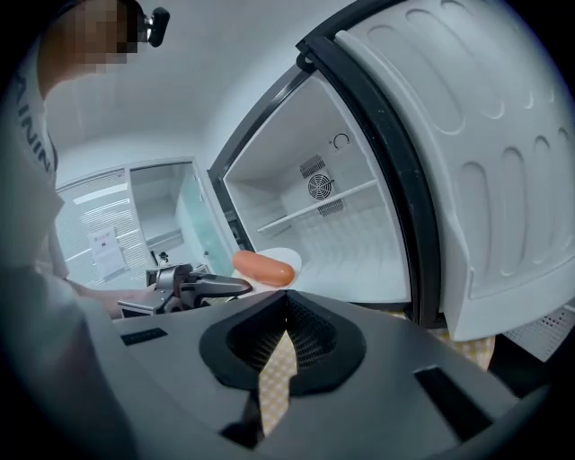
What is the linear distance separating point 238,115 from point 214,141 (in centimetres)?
57.2

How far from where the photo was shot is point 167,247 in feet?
8.13

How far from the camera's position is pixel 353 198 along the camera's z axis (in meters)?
0.37

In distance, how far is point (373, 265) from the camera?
0.32 meters

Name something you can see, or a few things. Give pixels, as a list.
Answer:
- plate (287,259)
- wire shelf (351,191)

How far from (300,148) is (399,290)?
41.8 centimetres

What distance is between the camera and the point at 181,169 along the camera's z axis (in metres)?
1.53

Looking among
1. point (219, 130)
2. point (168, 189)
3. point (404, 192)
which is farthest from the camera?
point (168, 189)

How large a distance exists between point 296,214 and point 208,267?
2.76 m

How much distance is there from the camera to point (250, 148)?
0.896 feet

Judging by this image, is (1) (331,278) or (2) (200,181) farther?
(2) (200,181)

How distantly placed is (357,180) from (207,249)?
2.42 m

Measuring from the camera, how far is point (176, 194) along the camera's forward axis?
2.02 m

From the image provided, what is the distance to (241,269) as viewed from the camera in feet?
0.75

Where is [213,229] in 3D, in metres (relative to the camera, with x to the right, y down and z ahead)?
(-1.005, 0.039, 1.696)

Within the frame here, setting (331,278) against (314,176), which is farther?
(314,176)

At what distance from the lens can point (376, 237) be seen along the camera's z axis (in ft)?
1.17

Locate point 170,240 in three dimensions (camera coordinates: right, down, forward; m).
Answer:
(-2.718, 0.317, 2.556)
